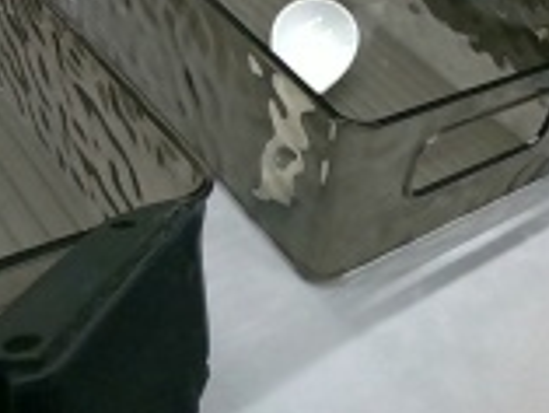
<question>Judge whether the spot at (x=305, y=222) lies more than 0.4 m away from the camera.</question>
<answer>no</answer>
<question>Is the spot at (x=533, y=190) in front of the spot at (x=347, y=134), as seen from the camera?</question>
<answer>no</answer>
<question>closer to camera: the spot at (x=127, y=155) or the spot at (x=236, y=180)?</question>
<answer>the spot at (x=127, y=155)</answer>
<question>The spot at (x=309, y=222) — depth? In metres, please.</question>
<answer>0.269 m</answer>
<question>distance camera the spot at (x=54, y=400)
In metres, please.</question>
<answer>0.068 m</answer>
